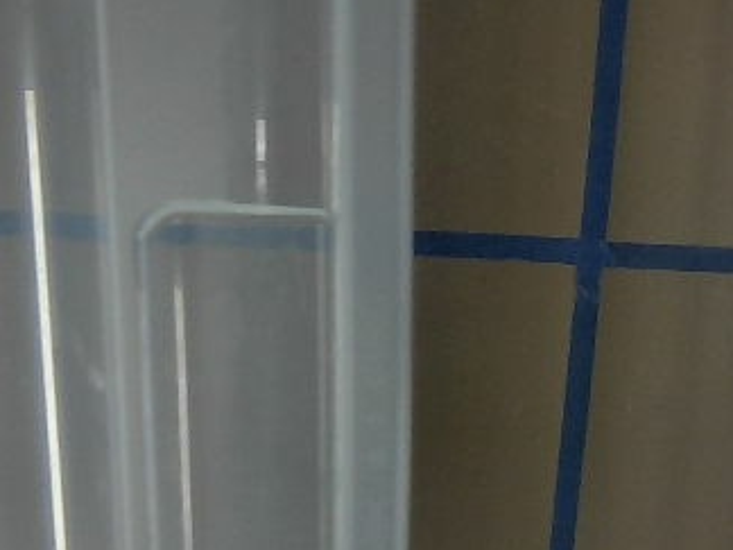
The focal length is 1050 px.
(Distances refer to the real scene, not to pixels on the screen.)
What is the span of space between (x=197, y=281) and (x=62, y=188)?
0.06 m

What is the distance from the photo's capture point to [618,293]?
0.40 metres

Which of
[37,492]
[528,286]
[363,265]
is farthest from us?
[37,492]

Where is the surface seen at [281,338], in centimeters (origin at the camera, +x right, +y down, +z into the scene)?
(-3.3, 2.4, 41.0)

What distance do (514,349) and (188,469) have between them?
0.452ft

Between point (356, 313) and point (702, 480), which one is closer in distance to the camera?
point (356, 313)

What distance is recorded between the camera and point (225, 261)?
403 millimetres

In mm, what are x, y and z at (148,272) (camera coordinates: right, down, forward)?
(-83, -1, 406)

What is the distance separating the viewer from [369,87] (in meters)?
0.19

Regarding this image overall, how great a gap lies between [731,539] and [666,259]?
0.12 m

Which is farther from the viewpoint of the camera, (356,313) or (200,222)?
(200,222)

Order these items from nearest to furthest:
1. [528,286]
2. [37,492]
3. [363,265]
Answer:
[363,265] → [528,286] → [37,492]

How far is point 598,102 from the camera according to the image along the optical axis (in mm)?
381

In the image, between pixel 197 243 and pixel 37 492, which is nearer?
pixel 197 243

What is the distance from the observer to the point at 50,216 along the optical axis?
0.40 metres

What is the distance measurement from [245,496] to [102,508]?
0.188 ft

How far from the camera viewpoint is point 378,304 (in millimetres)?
197

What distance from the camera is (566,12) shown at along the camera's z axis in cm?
37.4

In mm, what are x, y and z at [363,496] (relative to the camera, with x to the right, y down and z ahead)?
(-1, 43, 207)

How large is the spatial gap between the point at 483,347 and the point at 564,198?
66mm

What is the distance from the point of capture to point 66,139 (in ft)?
1.30

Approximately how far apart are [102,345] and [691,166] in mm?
234

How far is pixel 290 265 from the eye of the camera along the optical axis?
0.40 meters
